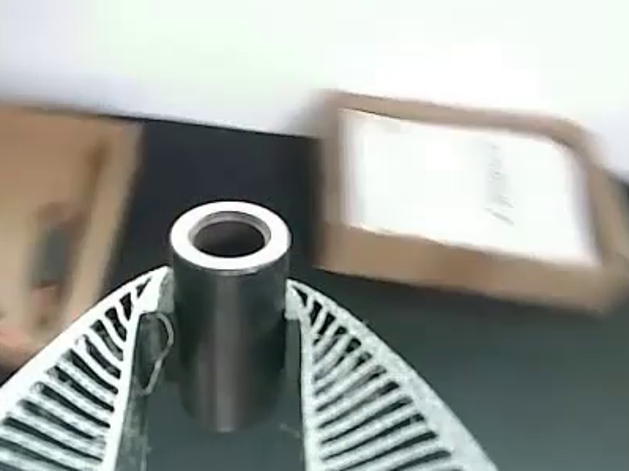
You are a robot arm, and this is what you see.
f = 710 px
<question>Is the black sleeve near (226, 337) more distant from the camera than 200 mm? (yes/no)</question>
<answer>No</answer>
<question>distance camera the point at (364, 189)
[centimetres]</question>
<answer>About 44 cm</answer>
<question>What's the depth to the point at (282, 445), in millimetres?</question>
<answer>About 395 mm</answer>
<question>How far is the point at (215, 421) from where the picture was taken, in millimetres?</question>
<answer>About 132 mm</answer>
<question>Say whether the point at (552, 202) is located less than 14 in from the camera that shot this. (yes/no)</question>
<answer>No</answer>
